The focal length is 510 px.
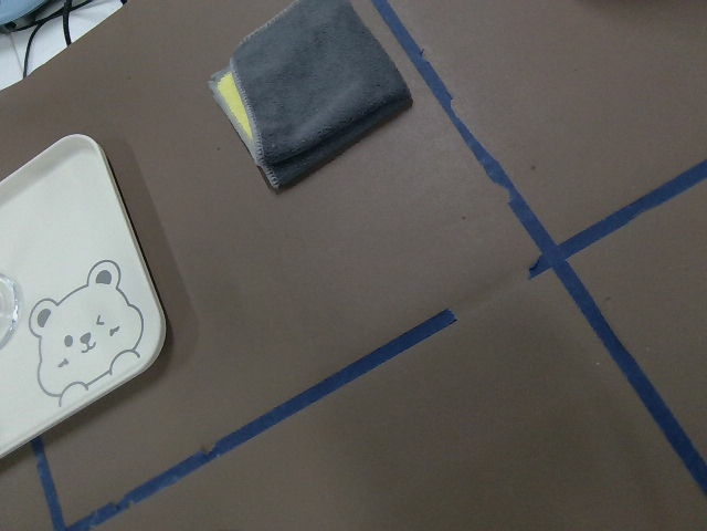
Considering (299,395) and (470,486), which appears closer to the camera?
(470,486)

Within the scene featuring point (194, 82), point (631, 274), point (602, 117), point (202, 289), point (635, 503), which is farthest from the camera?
point (194, 82)

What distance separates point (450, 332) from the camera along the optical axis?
326mm

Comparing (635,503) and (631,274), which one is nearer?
(635,503)

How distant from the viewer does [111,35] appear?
472 mm

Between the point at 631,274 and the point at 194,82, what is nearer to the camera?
the point at 631,274

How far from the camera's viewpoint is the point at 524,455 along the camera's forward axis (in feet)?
0.979

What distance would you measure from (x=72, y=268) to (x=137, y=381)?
0.380 feet

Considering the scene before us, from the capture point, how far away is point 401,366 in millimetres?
329

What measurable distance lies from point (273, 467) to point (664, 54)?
1.214ft

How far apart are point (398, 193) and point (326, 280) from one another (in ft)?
0.259

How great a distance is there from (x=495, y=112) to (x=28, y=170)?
1.307ft

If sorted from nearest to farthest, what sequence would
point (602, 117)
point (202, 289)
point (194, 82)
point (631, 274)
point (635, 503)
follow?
point (635, 503) < point (631, 274) < point (602, 117) < point (202, 289) < point (194, 82)

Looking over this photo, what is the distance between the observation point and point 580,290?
0.310 metres

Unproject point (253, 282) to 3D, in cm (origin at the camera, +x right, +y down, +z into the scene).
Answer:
(-7.4, 1.4, 37.3)

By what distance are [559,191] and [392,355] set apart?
15.0 cm

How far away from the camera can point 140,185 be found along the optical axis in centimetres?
42.2

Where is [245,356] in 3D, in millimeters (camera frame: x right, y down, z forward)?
(-77, 66, 361)

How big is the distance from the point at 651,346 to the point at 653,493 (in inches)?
3.13

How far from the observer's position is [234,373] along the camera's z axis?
1.182ft

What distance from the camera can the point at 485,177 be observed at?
0.342 meters

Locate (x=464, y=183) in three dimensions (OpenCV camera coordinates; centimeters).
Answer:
(7.4, -5.5, 34.5)

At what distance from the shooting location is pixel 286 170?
0.376 metres
